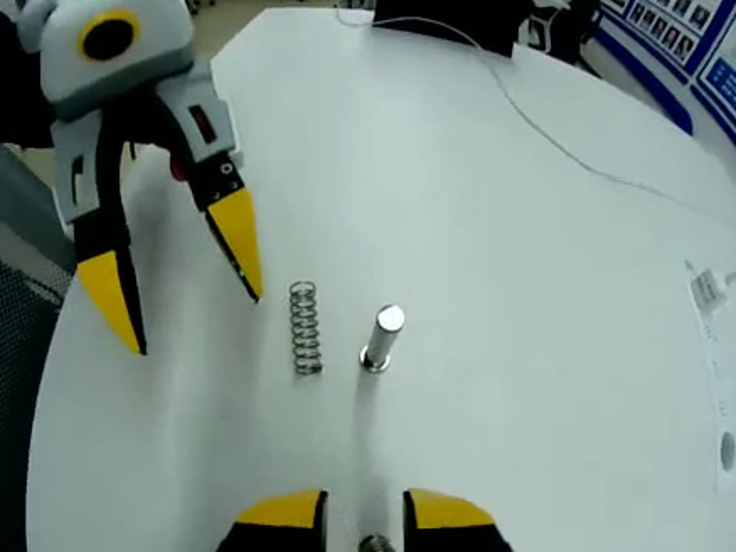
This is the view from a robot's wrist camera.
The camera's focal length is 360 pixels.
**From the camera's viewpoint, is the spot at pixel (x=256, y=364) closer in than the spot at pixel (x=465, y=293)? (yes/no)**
yes

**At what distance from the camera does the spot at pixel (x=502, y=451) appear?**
~17 cm

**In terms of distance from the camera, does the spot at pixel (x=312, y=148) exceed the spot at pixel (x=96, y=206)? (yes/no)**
yes

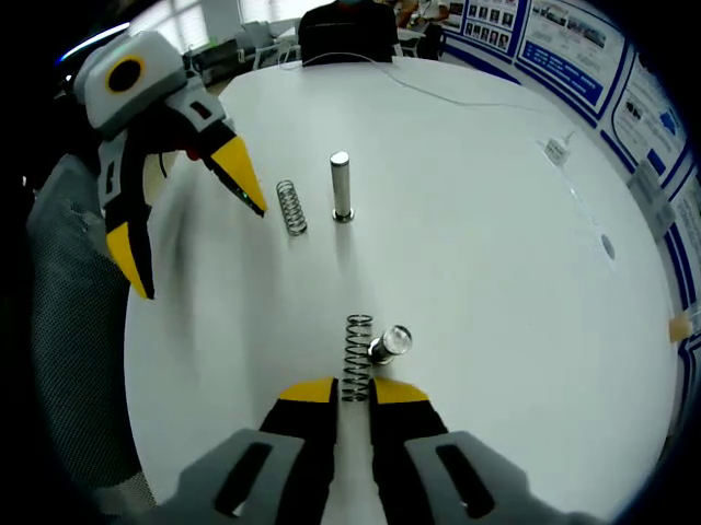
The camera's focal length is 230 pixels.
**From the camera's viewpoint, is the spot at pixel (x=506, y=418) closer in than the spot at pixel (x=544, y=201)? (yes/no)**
yes

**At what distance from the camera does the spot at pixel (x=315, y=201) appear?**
~18 cm

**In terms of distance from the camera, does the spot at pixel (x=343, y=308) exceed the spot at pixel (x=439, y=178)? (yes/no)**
no

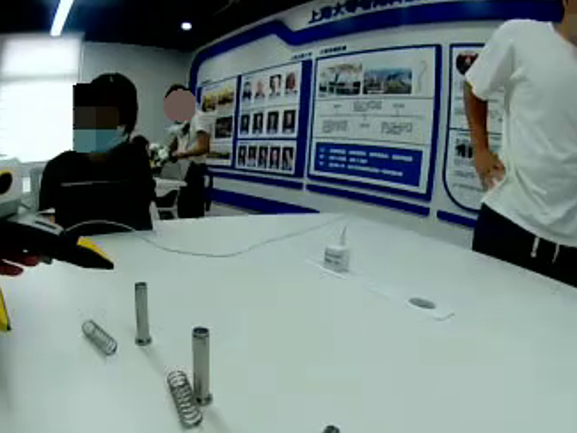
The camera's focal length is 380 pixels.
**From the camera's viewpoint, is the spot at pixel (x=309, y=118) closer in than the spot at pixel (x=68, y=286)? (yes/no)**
no

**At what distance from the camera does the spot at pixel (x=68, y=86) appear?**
~384 cm

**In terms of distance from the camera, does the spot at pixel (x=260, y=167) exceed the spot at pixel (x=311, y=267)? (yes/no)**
yes

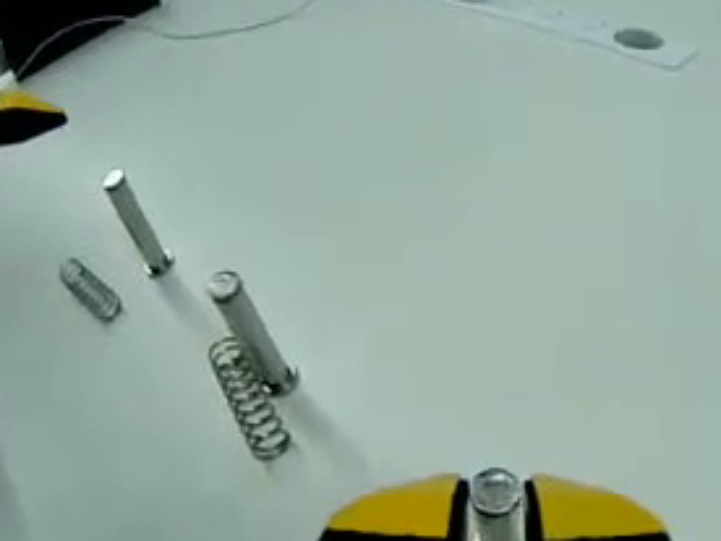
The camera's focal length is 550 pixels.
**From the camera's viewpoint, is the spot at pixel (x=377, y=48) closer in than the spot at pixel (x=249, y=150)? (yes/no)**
no

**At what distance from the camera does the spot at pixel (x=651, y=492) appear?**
~15 cm

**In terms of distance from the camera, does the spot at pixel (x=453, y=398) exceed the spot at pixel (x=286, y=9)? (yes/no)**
no

